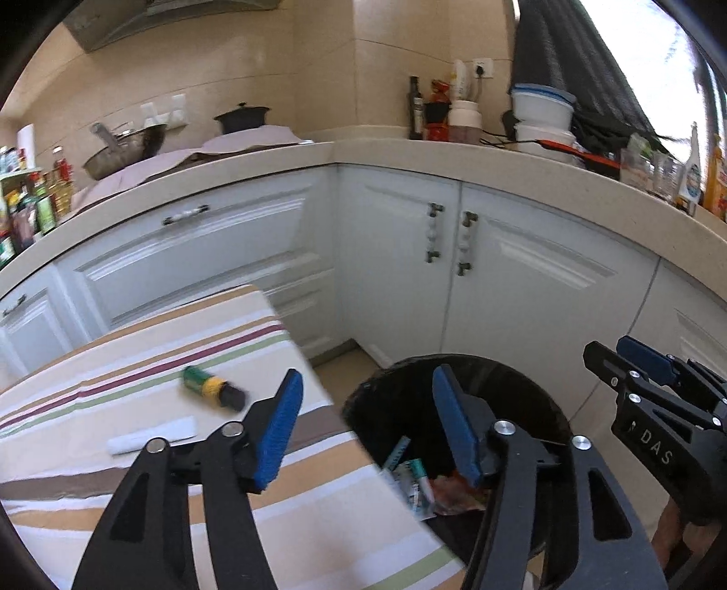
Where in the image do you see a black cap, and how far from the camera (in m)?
(233,397), 0.196 m

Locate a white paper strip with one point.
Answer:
(146, 435)

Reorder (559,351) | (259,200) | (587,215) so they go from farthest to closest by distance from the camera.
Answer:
(259,200)
(559,351)
(587,215)

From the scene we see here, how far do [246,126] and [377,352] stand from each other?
0.870 metres

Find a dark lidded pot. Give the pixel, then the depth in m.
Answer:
[241,119], 0.675 m

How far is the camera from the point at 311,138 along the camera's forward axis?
95.2cm

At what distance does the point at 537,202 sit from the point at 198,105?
1203 mm

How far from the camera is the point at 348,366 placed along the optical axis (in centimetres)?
102.6

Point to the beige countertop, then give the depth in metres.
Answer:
(255, 164), 0.554 metres

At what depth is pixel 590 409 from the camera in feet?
1.101

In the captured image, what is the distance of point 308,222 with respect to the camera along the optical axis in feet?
2.397

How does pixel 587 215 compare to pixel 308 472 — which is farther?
pixel 587 215

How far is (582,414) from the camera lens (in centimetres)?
35.1

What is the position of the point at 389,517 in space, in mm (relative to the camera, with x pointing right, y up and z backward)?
(13, -130, -134)

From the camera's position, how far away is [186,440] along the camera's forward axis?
172 mm

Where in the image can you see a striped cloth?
(114,377)

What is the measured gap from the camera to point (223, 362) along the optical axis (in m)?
0.250

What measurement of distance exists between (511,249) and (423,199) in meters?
0.204

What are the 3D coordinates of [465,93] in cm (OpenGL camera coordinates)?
(35.2, 76.1, -74.1)

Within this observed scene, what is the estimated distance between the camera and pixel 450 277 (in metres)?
0.534

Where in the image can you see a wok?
[125,150]

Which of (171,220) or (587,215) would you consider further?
(171,220)

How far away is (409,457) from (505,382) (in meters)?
0.188
